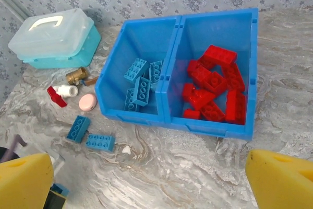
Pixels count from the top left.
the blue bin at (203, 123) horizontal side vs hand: right
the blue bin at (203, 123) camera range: 364 millimeters
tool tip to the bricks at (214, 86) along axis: 308 millimeters
